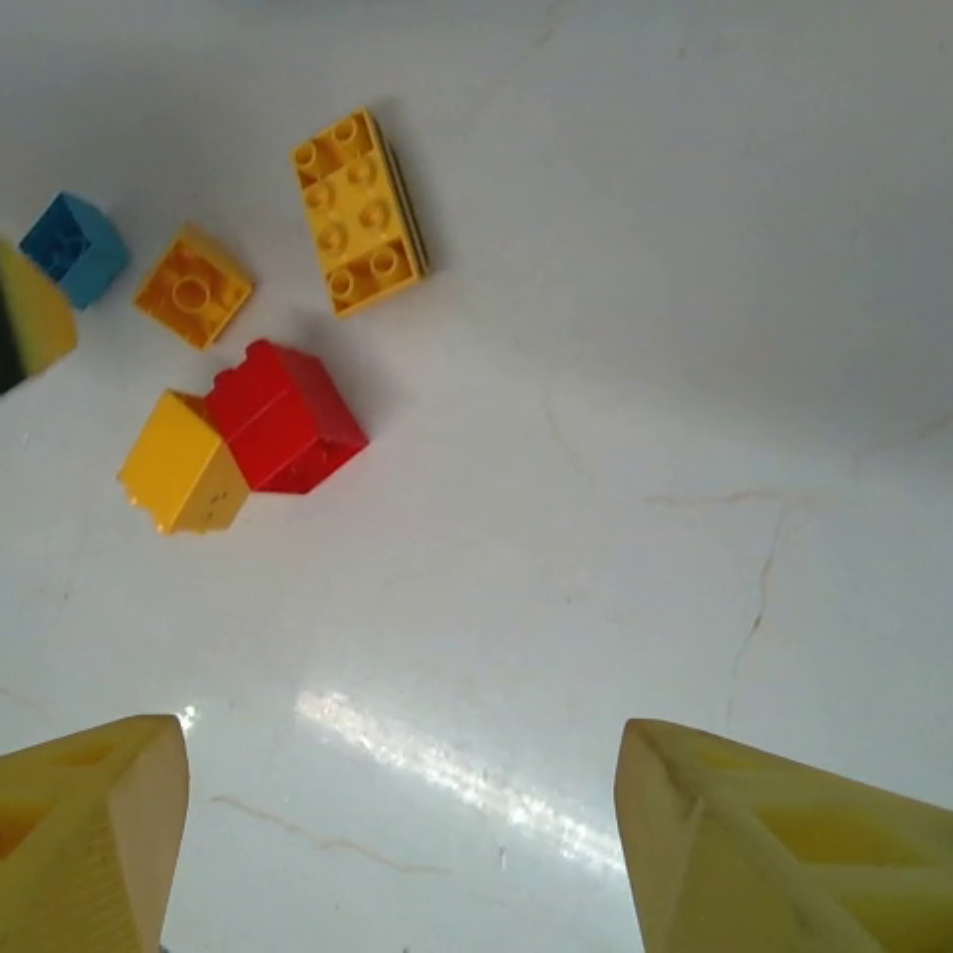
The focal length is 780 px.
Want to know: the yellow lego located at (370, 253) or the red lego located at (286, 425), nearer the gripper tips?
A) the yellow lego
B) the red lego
B)
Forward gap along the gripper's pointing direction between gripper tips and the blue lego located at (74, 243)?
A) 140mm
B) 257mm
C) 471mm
B)
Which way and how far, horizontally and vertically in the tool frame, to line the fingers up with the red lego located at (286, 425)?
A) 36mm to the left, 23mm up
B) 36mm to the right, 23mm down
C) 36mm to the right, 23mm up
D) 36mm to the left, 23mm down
D)
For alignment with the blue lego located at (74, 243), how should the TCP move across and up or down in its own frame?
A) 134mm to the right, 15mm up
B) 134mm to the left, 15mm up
B)
